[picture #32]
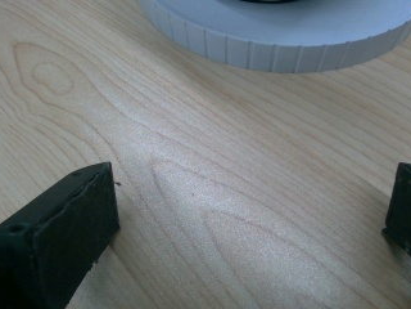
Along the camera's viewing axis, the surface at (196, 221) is 96 millimeters out.
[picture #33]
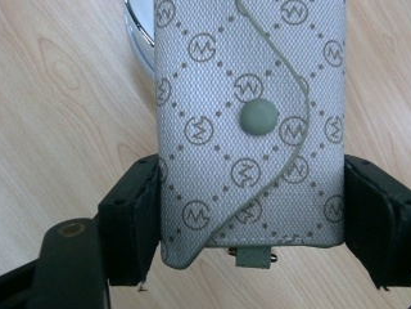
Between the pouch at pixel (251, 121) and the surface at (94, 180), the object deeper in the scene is the surface at (94, 180).
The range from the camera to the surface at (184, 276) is 231 millimeters.
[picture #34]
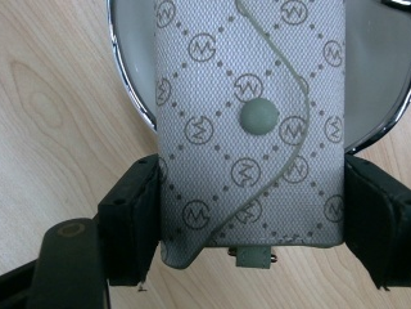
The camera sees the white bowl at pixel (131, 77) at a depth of 121 millimeters.
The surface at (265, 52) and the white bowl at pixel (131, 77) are 65 millimeters apart.
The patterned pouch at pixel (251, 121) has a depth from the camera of 77 millimeters.
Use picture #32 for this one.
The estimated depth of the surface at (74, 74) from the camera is 131 millimeters.
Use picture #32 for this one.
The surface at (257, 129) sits 111 millimeters from the camera.
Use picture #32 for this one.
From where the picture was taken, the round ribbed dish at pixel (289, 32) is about 115 millimeters away.
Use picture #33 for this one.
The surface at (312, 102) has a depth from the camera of 78 millimeters.
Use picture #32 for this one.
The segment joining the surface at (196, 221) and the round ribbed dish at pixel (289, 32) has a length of 86 millimeters.
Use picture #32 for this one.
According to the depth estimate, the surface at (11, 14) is 153 millimeters from the camera.
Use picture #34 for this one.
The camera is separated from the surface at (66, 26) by 175 millimeters.
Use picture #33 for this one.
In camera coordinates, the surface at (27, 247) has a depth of 213 millimeters.
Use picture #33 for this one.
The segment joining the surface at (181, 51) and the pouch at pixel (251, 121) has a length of 28 millimeters.
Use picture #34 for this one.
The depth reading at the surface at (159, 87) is 82 millimeters.
